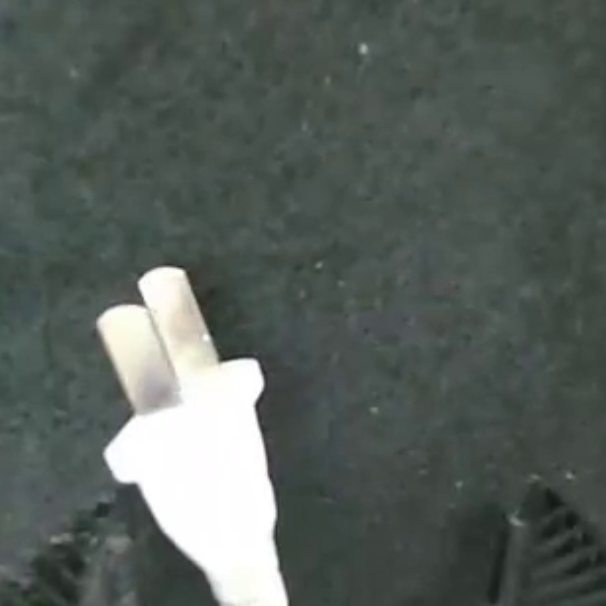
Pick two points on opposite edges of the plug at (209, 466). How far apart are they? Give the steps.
Actual span ≈ 1.9 cm
Edges: (115, 477), (266, 460)
Span in the image = √((266 − 115)² + (477 − 460)²) = 152 px
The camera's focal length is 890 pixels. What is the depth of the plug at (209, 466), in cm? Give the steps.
Depth = focal length × actual span / span in the image = 890 × 1.9 / 152 = 11.1 cm
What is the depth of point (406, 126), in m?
0.11
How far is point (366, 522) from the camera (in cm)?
13.3
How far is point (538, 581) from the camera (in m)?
0.11
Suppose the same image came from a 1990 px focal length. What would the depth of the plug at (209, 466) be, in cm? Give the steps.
Depth = focal length × actual span / span in the image = 1990 × 1.9 / 152 = 24.9 cm
